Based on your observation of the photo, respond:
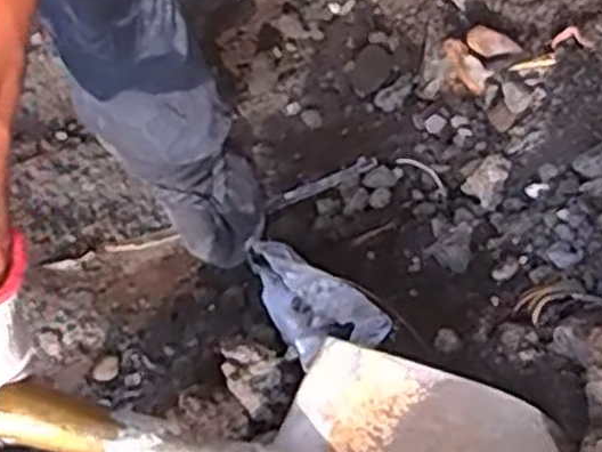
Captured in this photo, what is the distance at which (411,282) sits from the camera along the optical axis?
81.1 cm

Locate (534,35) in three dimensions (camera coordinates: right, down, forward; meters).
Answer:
(0.236, -0.191, 0.842)

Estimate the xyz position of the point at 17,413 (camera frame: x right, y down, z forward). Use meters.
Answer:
(-0.158, 0.105, 0.528)

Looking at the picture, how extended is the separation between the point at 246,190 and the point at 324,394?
1.046 ft

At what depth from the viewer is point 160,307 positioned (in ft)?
3.039

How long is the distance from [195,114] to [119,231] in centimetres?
18.3

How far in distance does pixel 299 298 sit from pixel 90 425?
11.82 inches

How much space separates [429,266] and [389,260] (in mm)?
44

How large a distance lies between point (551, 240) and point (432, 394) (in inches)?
7.10

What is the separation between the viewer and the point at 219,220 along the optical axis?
91.7 cm

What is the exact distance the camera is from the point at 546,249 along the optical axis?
0.752 m

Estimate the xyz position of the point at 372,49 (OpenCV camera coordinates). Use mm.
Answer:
(81, -199, 964)

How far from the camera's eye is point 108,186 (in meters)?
0.977

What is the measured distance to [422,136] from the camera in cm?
92.2

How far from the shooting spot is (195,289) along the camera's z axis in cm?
92.6

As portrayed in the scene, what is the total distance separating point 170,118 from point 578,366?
0.430 metres

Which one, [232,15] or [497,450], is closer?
[497,450]

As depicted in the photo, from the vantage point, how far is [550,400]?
0.683 m

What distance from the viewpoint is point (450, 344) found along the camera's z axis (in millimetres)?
718
